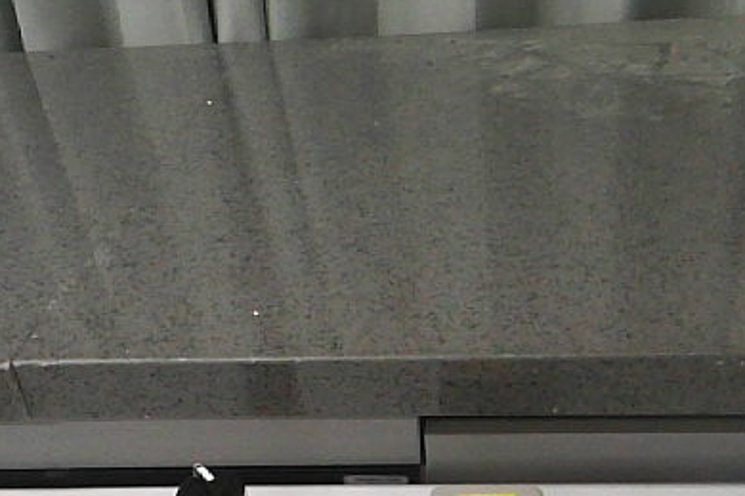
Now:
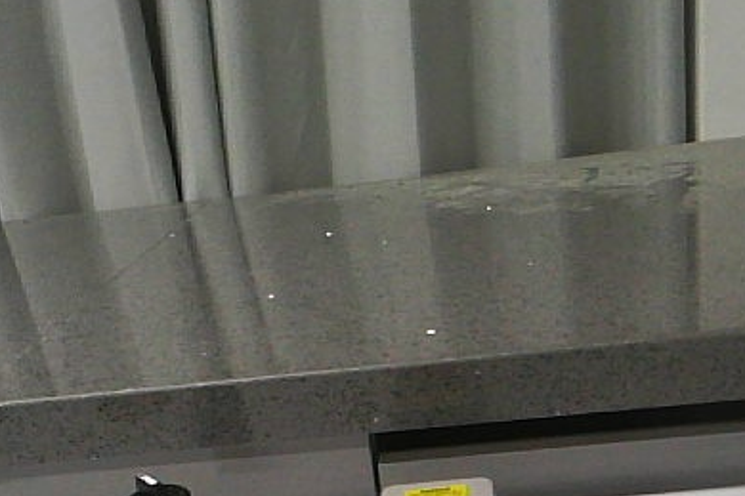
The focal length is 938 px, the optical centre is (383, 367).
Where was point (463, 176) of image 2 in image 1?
[522, 38]
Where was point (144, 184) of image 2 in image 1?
[177, 21]
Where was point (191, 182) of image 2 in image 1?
[228, 22]
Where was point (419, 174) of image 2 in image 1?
[473, 27]
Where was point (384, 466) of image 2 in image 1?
[431, 437]
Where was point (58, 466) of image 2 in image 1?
[110, 418]
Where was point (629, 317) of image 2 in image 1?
[695, 313]
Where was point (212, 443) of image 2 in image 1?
[264, 412]
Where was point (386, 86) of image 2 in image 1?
out of view
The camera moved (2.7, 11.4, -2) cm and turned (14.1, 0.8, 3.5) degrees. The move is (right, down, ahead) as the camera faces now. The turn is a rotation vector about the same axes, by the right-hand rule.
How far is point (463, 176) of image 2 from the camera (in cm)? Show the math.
In image 1: (522, 38)
Lens distortion: small
Corrected for the turn = (522, 38) rotated by (-14.1, -0.8, -3.5) degrees = (489, 274)
Shift in y = 274 - 176 = 98 px
Pixels from centre = 274 - 367 = -93 px
Depth = (focal length * move down - pixels from centre * move ahead) / shift = (938 * 11.4 - (-93) * (-2)) / 98 = (10693.2 - 186) / 98 = 10507.2 / 98 = 107.2 cm
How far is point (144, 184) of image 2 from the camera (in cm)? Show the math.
In image 1: (177, 21)
Lens distortion: small
Corrected for the turn = (177, 21) rotated by (-14.1, -0.8, -3.5) degrees = (162, 278)
Shift in y = 278 - 184 = 94 px
Pixels from centre = 278 - 367 = -89 px
Depth = (focal length * move down - pixels from centre * move ahead) / shift = (938 * 11.4 - (-89) * (-2)) / 94 = (10693.2 - 178) / 94 = 10515.2 / 94 = 111.9 cm
